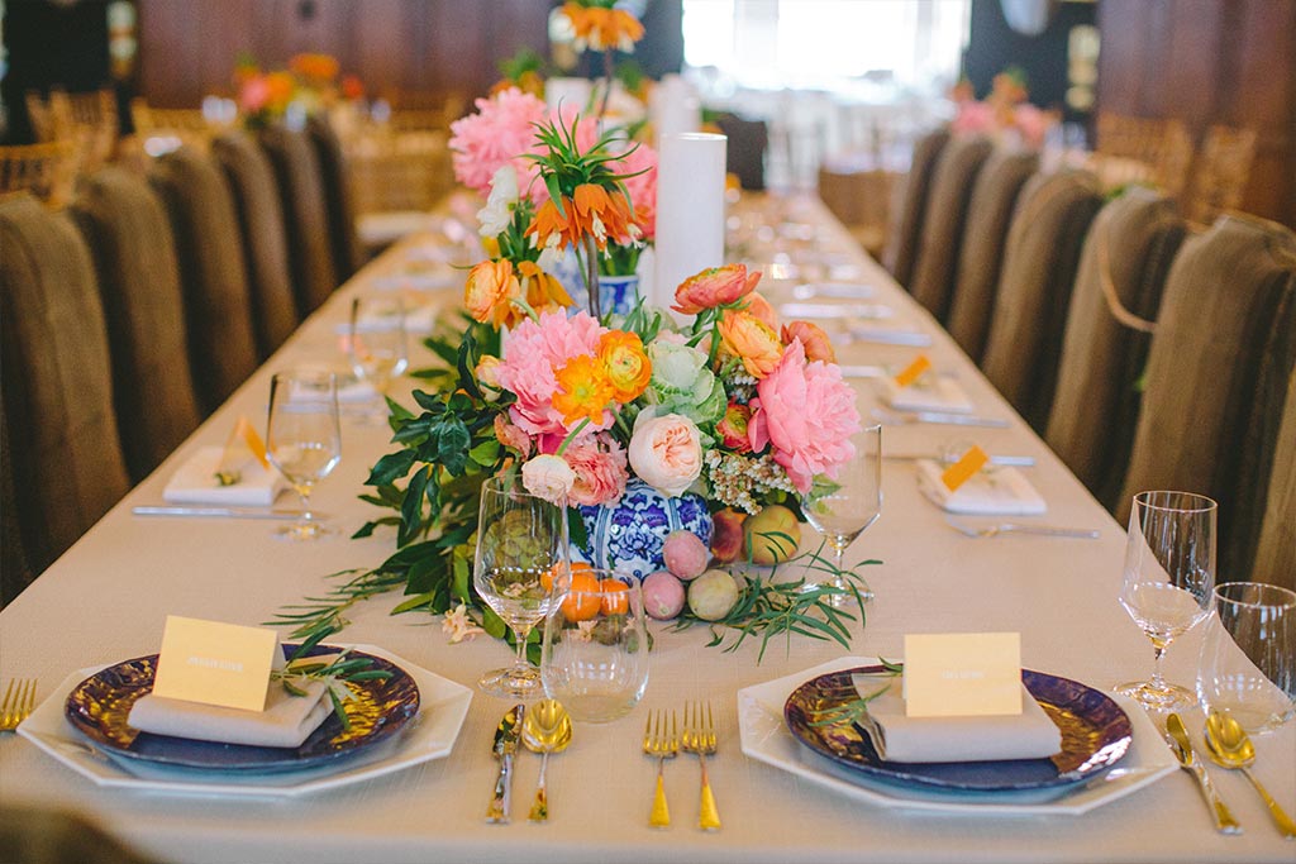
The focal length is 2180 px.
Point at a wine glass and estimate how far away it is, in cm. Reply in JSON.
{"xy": [520, 573], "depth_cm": 189.3}
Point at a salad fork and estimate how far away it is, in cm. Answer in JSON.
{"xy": [1020, 530], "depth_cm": 244.8}
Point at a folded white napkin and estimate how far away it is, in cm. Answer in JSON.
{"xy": [956, 733], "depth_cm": 176.8}
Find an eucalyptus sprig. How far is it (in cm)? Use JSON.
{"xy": [790, 606], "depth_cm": 210.6}
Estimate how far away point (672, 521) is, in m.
2.103
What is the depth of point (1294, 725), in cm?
190.3
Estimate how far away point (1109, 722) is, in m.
1.844
